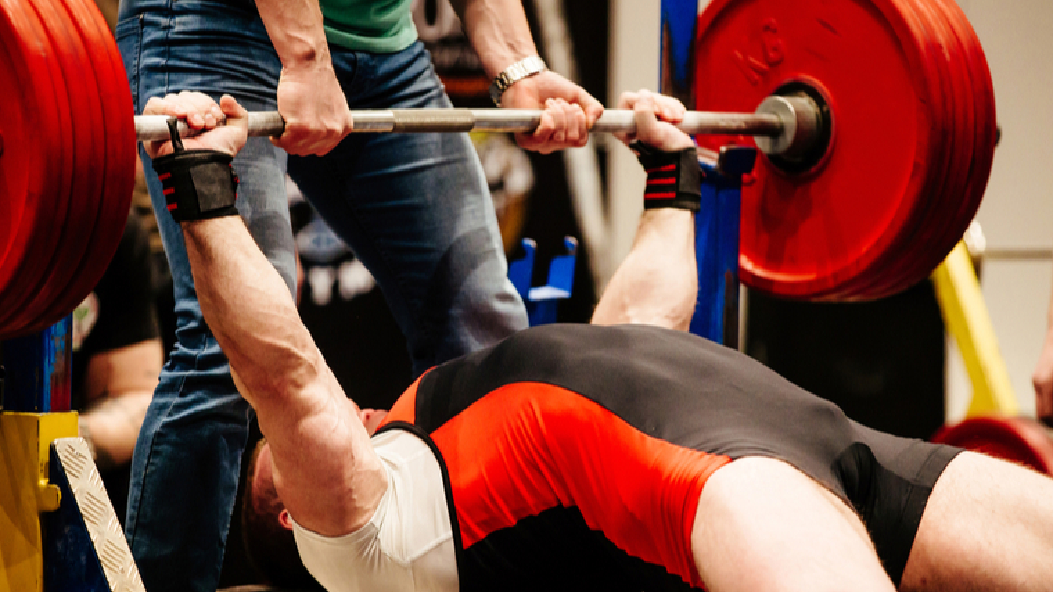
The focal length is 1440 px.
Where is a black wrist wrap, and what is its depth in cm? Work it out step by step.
Pixel: (197, 182)
Opposite edges: (165, 155), (236, 215)
Apparent size = sqrt((236 - 165)^2 + (215 - 155)^2) = 93 px
Actual size: about 10.4 cm
Depth = focal length * actual size / apparent size = 1440 * 10.4 / 93 = 161.0 cm
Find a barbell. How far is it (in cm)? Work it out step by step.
Pixel: (768, 122)
Opposite edges: (136, 122), (823, 122)
Apparent size = 823 - 136 = 687 px
Actual size: about 103.0 cm
Depth = focal length * actual size / apparent size = 1440 * 103.0 / 687 = 215.9 cm
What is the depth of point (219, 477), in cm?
178.0
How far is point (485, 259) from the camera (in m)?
1.997
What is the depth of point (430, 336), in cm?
202.7
